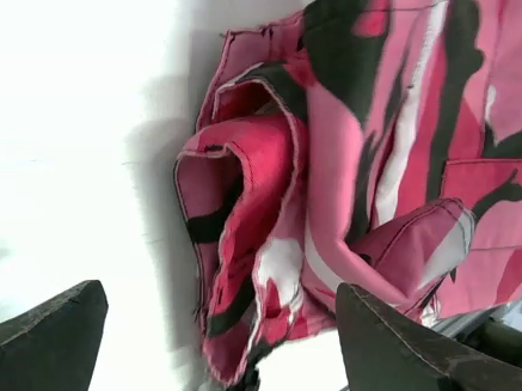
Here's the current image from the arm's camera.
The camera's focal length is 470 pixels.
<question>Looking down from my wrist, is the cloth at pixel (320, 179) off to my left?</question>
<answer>No.</answer>
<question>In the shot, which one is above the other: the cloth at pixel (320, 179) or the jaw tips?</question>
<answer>The cloth at pixel (320, 179).</answer>
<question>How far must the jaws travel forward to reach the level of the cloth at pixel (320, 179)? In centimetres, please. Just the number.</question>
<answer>4.6</answer>
